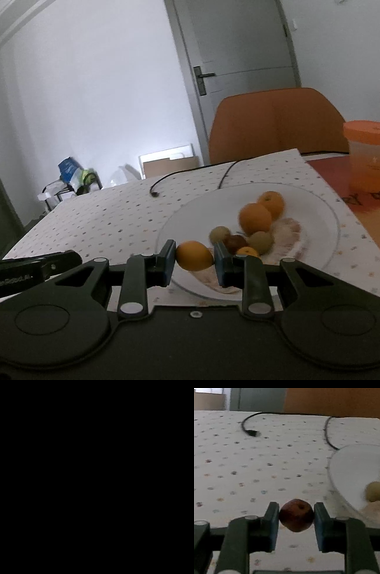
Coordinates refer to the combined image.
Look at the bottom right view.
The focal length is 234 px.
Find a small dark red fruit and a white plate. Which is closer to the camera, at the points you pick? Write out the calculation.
Small dark red fruit: pixel (296, 514), depth ≈ 14.0 cm
White plate: pixel (351, 463), depth ≈ 32.6 cm
Comparison: 14.0 < 32.6
Closer to the camera: small dark red fruit
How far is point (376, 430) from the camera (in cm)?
53.5
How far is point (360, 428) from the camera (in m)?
0.520
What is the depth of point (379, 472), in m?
0.346
